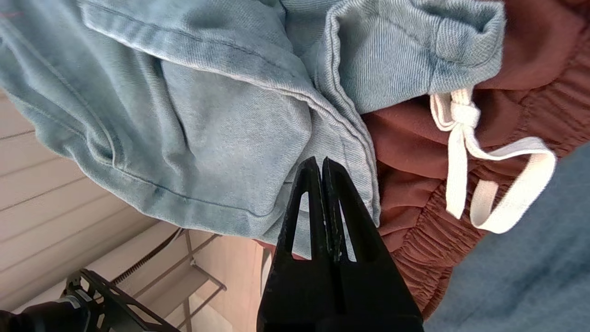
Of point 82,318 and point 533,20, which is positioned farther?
point 82,318

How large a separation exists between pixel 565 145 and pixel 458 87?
0.216ft

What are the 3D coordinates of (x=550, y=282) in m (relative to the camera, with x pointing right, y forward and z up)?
(0.170, 0.198, -0.076)

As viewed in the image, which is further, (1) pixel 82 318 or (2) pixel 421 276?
(1) pixel 82 318

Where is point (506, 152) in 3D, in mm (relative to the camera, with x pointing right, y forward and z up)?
(101, 141, 8)

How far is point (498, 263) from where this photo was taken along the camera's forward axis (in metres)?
0.22

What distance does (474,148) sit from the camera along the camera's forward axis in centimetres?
14.8

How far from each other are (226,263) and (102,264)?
60.3cm

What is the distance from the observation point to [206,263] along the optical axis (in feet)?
5.94

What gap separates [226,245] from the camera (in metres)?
1.64

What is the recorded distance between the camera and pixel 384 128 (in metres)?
0.19

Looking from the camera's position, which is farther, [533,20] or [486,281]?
[486,281]

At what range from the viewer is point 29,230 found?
111.8 cm

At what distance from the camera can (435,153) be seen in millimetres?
176

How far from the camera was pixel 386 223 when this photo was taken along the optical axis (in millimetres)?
222

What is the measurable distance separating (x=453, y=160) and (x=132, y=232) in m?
1.67

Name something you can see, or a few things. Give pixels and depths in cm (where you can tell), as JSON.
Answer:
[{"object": "brown garment", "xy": [414, 162], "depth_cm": 18.6}, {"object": "shorts", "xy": [193, 115]}, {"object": "drawstring", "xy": [457, 166], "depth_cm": 16.1}]
